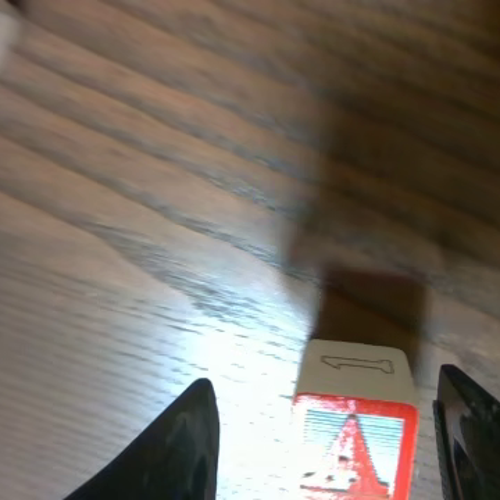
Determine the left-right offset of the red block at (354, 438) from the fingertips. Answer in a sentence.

The arm's lateral step to align the jaws with the red block at (354, 438) is 0.009 m to the right.

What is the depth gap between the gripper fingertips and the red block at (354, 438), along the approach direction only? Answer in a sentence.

Looking down the gripper's axis, the fingertips are behind the red block at (354, 438) by 0.005 m.

